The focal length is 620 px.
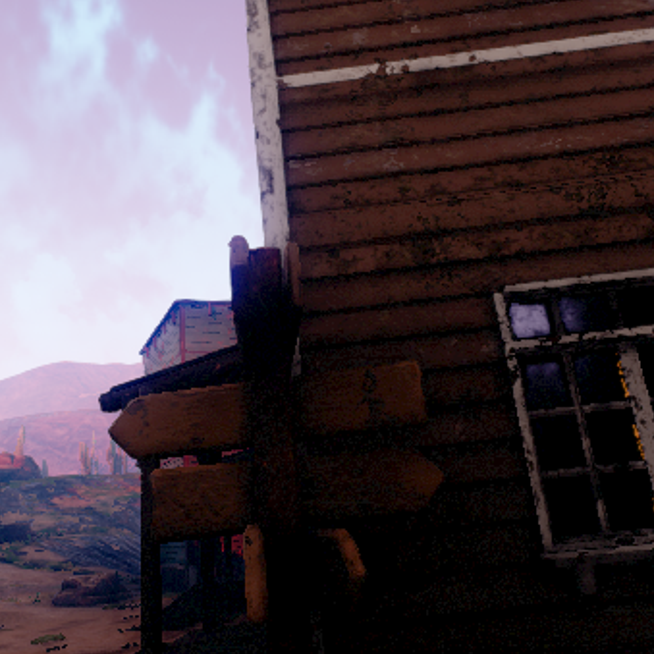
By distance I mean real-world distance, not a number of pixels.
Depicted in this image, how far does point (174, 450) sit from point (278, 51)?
2.97 metres

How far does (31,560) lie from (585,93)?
121ft

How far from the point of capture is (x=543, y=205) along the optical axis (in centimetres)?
380

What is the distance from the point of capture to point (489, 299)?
145 inches

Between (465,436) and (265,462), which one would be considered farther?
(465,436)

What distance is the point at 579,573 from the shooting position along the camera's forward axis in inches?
126

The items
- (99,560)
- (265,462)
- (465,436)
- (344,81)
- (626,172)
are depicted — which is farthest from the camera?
(99,560)

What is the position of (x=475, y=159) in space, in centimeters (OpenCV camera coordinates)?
(95, -108, 392)

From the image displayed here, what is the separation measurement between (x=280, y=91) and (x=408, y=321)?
6.04 ft

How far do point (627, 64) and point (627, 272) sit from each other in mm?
1515

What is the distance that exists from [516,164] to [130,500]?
52.0 metres

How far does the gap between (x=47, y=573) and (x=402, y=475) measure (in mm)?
32938

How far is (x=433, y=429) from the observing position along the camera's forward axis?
3482 millimetres

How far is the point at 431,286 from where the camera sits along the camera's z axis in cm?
371

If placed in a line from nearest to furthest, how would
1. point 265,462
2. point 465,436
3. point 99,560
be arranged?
point 265,462
point 465,436
point 99,560

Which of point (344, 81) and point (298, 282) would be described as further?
point (344, 81)

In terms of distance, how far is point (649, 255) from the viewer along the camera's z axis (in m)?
3.67

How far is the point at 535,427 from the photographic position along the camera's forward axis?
3.61m

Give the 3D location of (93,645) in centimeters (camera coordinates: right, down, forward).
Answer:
(-504, 685, 1358)

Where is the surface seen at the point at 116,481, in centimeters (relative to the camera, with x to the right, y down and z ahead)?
(-1896, 1382, 5615)

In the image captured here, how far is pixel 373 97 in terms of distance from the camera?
162 inches

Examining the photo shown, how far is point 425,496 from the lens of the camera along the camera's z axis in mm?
2568

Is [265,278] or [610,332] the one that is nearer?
[265,278]
